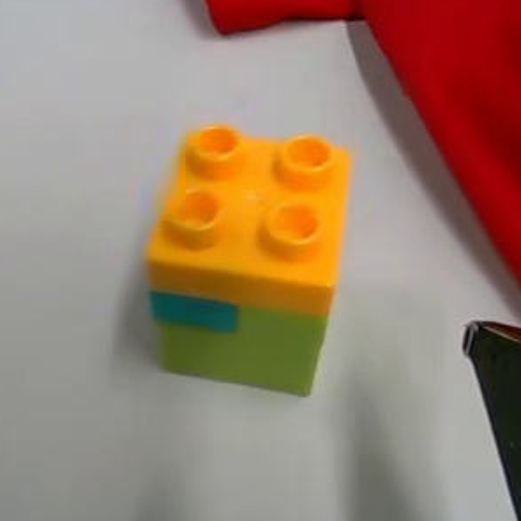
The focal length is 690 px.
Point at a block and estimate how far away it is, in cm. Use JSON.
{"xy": [248, 271], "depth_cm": 11.0}
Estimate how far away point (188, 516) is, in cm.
11.8
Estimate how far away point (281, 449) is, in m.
0.124
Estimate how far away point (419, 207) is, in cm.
15.4
